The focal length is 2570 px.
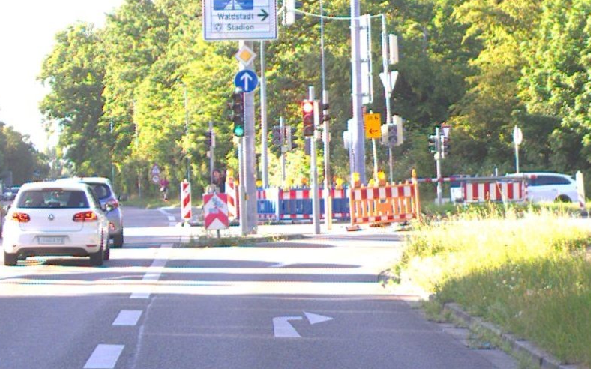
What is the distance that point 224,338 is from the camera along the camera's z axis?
2485cm

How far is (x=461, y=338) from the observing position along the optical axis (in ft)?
81.8

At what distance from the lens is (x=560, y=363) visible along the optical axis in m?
20.8

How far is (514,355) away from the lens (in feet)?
74.8

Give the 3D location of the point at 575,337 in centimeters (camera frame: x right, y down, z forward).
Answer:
(226, 122, 2074)

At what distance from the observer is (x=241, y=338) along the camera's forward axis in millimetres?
24806

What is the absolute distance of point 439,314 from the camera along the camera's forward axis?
29.3 metres

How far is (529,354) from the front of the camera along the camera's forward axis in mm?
22855

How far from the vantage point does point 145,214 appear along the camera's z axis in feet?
179

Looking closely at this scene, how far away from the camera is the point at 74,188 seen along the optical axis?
4505 centimetres
